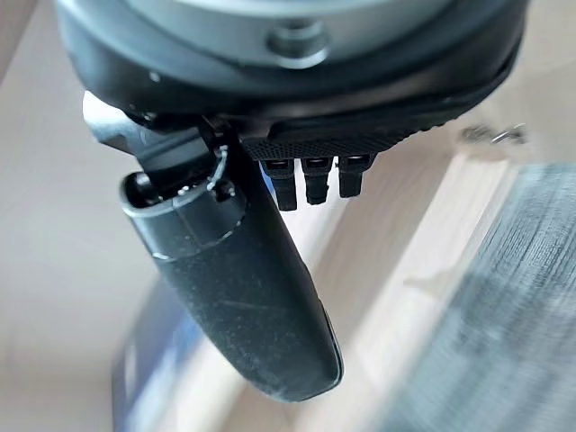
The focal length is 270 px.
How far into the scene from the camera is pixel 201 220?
5.7 centimetres

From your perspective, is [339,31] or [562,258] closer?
[339,31]

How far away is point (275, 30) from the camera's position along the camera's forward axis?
0.043 m

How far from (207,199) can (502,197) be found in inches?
27.50

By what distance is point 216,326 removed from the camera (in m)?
0.071

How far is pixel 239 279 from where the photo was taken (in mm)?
65

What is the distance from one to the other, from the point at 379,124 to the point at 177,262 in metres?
0.053

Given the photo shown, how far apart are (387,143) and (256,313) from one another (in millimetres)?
57

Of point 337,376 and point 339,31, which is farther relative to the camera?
point 337,376

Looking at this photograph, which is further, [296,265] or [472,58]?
[296,265]

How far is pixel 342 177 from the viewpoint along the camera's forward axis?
154 mm

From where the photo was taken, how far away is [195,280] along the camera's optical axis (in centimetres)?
6.3

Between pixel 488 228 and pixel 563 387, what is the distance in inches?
11.59

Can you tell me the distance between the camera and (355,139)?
0.229ft

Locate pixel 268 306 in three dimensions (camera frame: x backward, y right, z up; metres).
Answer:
(-0.070, -0.004, -0.021)

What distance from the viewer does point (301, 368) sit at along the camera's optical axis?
0.269 feet

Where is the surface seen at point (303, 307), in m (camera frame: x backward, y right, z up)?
(-0.076, 0.005, -0.023)
